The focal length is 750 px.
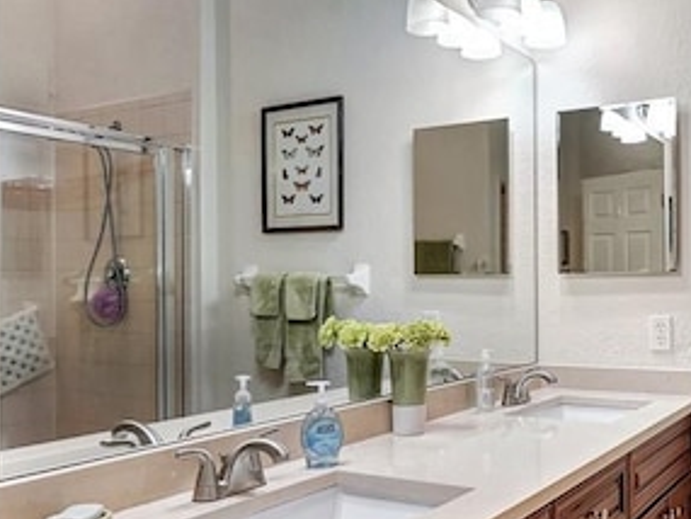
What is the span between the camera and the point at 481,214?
232 centimetres

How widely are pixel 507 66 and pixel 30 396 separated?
178 centimetres

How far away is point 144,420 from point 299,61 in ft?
2.81

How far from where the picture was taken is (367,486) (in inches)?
54.1

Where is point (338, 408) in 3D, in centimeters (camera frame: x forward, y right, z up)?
(173, -1, -34)

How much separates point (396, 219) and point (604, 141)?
789 mm

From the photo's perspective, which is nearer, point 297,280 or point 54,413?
point 54,413

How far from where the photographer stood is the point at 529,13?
2339 mm

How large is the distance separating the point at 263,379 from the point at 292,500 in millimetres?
346

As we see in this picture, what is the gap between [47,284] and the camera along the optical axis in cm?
125

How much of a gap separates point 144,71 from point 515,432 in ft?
3.59

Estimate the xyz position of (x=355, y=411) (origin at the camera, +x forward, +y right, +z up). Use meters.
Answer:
(1.75, 0.03, -0.36)

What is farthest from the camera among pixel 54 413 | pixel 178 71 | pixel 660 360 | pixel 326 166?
pixel 660 360

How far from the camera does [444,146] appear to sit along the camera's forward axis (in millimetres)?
2197

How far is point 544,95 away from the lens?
8.26 ft

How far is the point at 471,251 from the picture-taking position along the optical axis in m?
2.26

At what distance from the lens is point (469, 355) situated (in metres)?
2.20

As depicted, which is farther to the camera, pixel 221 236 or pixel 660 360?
pixel 660 360

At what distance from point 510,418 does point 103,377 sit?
1.09m

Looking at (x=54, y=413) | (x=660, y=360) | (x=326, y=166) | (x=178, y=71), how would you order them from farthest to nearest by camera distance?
(x=660, y=360)
(x=326, y=166)
(x=178, y=71)
(x=54, y=413)

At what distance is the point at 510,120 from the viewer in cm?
245

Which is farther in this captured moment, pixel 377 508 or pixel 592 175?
pixel 592 175

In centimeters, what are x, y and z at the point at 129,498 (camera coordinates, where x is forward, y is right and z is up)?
(126, -34, -39)
